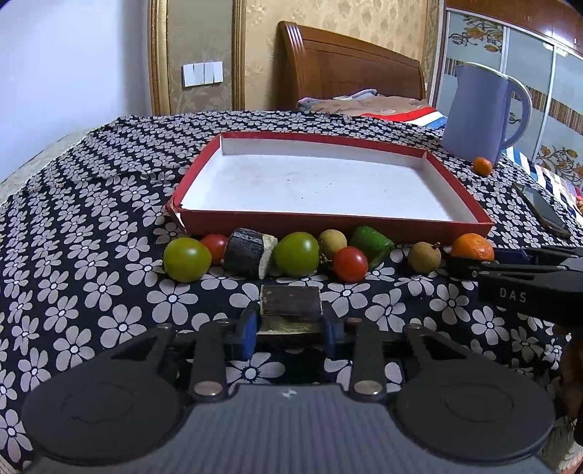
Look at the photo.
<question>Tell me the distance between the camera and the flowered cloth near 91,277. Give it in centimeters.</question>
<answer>18.3 cm</answer>
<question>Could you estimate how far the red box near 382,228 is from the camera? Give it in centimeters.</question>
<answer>22.8 cm</answer>
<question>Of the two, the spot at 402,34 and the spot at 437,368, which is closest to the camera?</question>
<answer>The spot at 437,368</answer>
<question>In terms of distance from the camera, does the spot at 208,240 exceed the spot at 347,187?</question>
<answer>Nope</answer>
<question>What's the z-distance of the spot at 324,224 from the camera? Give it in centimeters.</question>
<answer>22.3 cm</answer>
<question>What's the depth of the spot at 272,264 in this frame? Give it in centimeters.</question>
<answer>20.8 cm</answer>
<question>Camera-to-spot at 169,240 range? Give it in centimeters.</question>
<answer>23.5 cm</answer>
